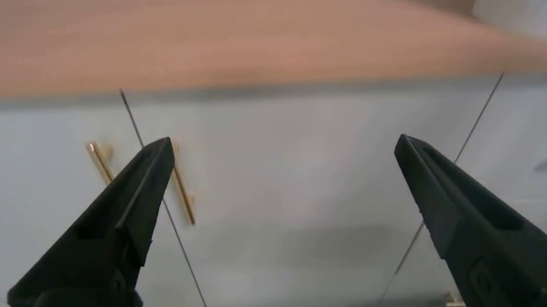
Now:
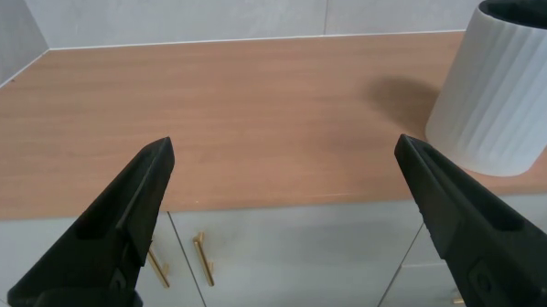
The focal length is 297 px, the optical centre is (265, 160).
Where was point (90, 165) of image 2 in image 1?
[19, 36]
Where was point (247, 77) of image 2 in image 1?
out of view
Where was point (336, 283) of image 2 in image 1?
[353, 234]
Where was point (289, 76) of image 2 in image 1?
out of view
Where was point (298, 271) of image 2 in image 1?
[306, 210]
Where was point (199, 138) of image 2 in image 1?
[175, 15]
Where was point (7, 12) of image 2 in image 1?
out of view
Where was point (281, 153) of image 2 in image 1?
[284, 23]
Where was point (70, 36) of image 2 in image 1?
out of view
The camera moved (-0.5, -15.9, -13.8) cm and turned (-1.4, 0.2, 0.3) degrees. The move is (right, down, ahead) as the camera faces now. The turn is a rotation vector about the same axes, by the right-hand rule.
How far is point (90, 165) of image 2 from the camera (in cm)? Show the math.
Same point in image 1: (19, 36)
Lens distortion: too large to triangulate
Estimated depth ≈ 46.7 cm
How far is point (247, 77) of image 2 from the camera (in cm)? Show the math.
Same point in image 1: out of view, so can't triangulate
Estimated depth ≈ 67.8 cm
